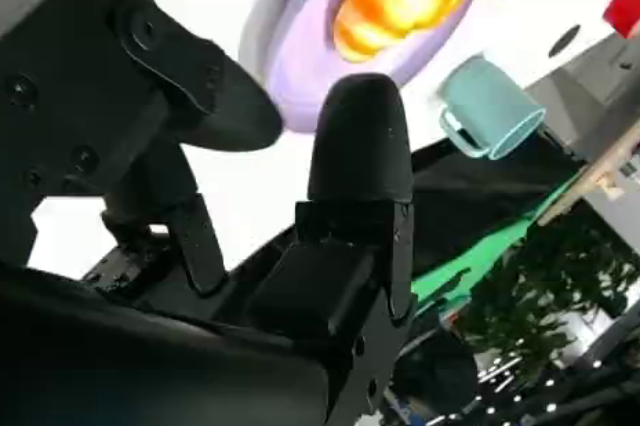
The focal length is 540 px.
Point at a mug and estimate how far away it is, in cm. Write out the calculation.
Position in the image: (484, 102)
Edge pixels: (446, 78), (519, 144)
Span in the image = √((519 − 446)² + (144 − 78)²) = 98 px
Real span ≈ 11.0 cm
Distance from the camera = focal length × real span ÷ span in the image = 540 × 11.0 ÷ 98 = 60.6 cm
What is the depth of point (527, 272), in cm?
432.9
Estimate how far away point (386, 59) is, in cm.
44.8
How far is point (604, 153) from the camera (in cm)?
201.8
